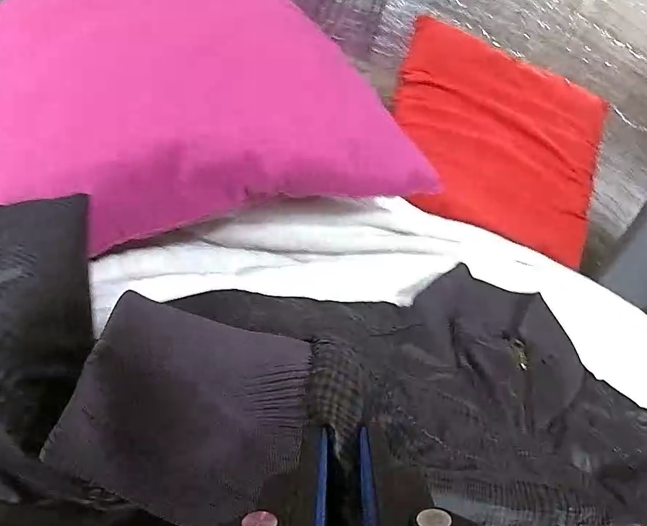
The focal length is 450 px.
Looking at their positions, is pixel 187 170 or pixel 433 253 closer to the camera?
pixel 187 170

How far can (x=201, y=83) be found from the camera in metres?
0.301

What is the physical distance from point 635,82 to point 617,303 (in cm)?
47.1

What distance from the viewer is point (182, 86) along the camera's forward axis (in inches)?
11.53

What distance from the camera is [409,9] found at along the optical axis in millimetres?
716

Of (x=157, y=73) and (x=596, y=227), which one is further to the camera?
(x=596, y=227)

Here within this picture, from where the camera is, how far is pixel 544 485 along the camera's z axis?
0.200 metres

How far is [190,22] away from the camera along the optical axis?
0.321m

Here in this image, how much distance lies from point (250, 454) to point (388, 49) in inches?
31.22

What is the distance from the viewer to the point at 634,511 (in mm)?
200

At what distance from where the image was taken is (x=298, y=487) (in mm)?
80

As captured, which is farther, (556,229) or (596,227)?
(596,227)

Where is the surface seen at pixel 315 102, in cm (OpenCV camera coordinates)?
(-0.7, -13.2, 34.7)

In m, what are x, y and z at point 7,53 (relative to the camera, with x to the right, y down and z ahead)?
(-0.254, -0.180, 0.261)

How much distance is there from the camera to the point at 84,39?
27.8cm

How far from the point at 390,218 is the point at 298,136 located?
18.0cm

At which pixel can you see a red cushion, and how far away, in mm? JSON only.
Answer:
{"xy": [502, 136], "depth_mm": 682}

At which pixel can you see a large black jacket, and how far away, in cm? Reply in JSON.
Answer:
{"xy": [553, 440], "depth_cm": 25.5}

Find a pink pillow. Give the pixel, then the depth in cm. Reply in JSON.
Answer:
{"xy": [163, 93], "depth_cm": 28.5}

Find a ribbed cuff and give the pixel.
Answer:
(192, 404)

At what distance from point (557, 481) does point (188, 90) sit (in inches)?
13.90
